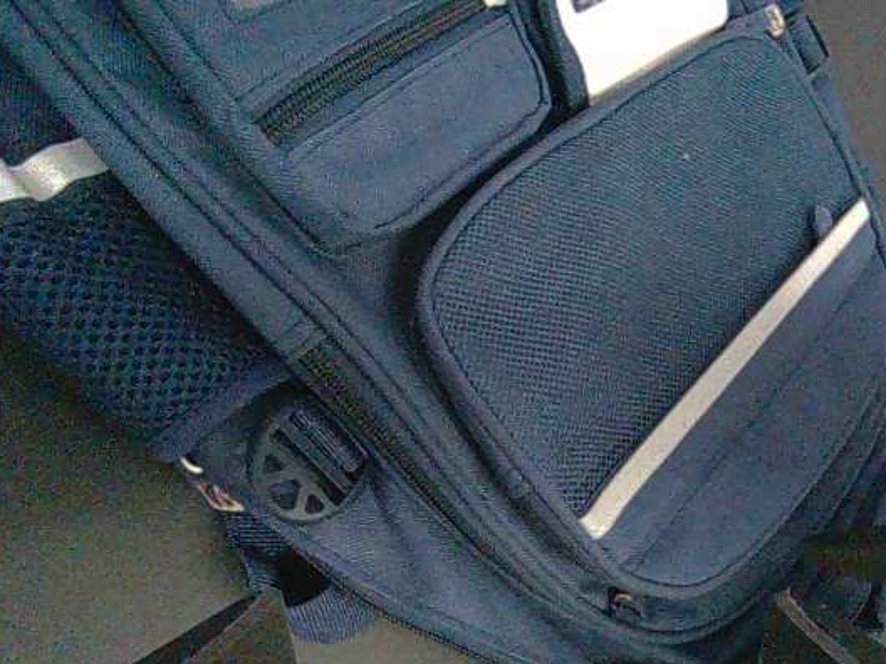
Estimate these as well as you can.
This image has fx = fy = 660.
Query: Gripper shoves the grey reflective strip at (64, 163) sideways, camera view: which way does it go, left or right?
a) left
b) right
Result: a
Query: Pushing the grey reflective strip from its right side in the image, would it travel toward the middle or the edge of the photo?
a) the edge
b) the middle
Result: a
